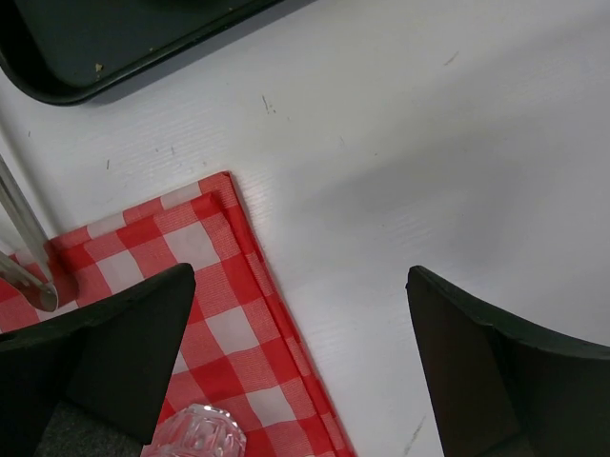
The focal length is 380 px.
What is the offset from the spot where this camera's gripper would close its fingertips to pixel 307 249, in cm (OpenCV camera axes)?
(0.2, -0.3, 10.8)

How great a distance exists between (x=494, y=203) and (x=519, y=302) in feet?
0.239

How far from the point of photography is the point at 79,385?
0.258 ft

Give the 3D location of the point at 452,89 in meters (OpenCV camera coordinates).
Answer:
(0.090, -0.089, 0.241)

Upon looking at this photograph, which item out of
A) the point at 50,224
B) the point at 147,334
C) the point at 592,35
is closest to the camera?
the point at 147,334

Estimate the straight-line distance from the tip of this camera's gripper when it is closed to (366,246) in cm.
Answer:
11.5

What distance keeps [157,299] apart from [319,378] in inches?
7.19

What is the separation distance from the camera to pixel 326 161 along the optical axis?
9.80 inches

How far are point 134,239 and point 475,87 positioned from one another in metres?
0.244

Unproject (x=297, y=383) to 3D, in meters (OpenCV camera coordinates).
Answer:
(-0.011, 0.110, 0.261)

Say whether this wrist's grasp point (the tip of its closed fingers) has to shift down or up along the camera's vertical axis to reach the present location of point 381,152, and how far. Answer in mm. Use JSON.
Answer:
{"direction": "up", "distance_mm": 67}

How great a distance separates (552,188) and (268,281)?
20.0cm

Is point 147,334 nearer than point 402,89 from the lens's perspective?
Yes

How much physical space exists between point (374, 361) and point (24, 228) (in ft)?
0.823

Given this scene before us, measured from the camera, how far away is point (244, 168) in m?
0.251

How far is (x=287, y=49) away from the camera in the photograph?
24.0 centimetres

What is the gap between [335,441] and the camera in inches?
10.63

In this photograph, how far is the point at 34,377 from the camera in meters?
0.066

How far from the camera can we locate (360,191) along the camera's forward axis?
9.88 inches

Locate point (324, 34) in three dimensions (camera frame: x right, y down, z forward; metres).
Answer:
(0.007, -0.123, 0.238)

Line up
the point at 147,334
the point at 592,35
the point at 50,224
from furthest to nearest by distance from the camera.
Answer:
the point at 50,224, the point at 592,35, the point at 147,334

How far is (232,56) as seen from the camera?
0.793ft

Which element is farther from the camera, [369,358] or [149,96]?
[369,358]

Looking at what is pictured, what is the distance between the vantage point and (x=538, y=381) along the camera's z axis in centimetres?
6.2

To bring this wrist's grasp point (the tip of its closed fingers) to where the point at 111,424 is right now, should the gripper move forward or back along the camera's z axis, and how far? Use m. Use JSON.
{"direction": "back", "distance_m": 0.058}

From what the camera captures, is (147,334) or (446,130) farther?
(446,130)

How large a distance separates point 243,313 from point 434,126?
0.178 metres
